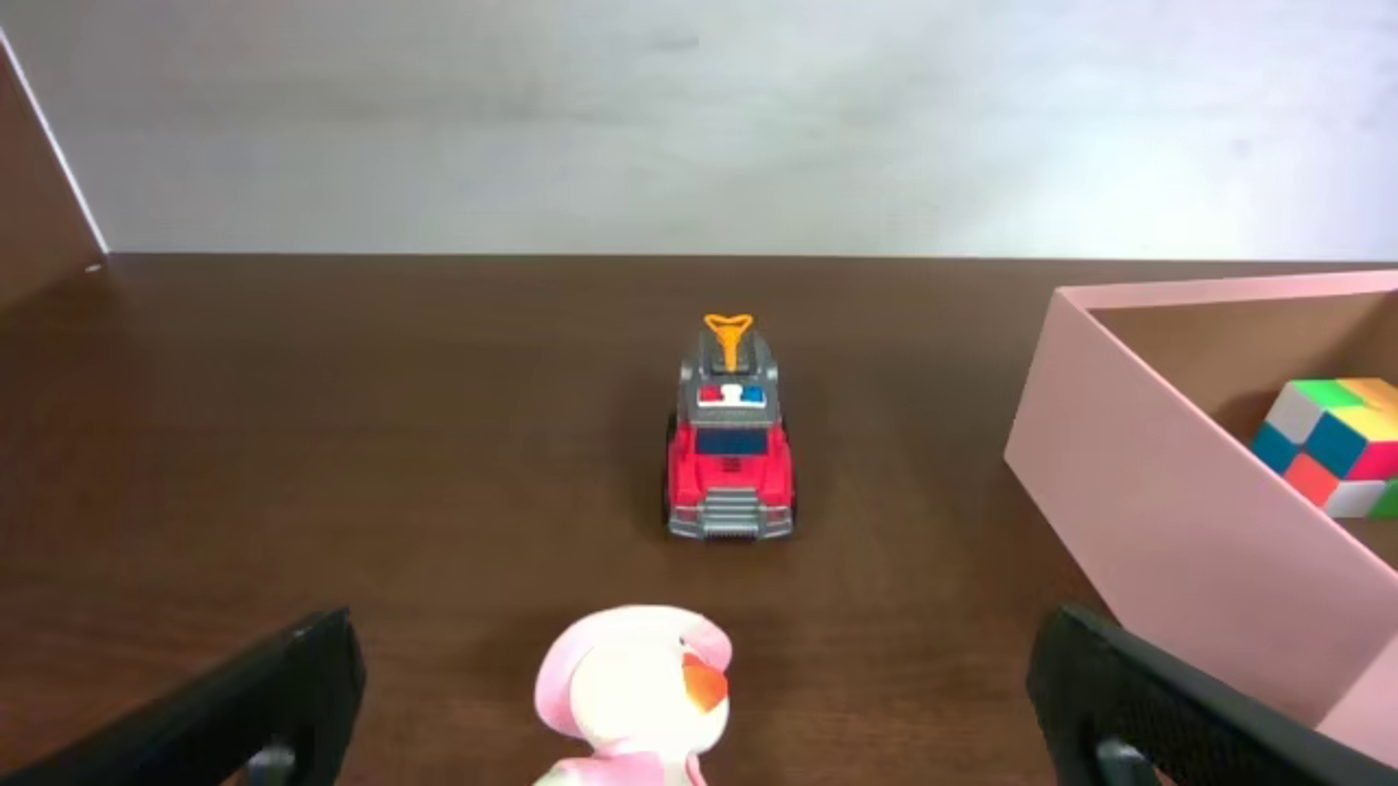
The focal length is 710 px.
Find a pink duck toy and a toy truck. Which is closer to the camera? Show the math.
Pink duck toy: pixel (634, 684), depth ~ 22.9 cm
Toy truck: pixel (730, 479), depth ~ 32.5 cm
Depths: 22.9 < 32.5
Closer: pink duck toy
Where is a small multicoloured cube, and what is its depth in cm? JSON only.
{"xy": [1327, 437], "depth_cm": 34.0}
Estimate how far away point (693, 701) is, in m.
0.231
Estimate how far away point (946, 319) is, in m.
0.527
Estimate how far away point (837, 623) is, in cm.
30.3
